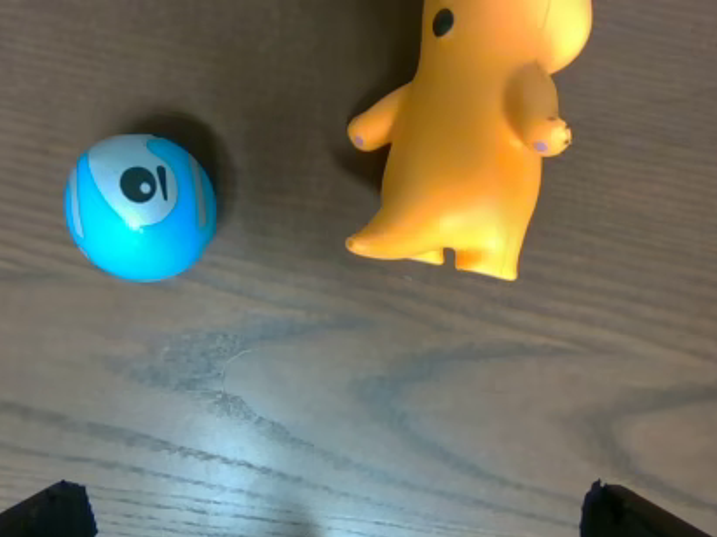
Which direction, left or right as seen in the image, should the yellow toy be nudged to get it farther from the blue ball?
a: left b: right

b

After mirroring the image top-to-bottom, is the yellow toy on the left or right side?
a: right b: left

a

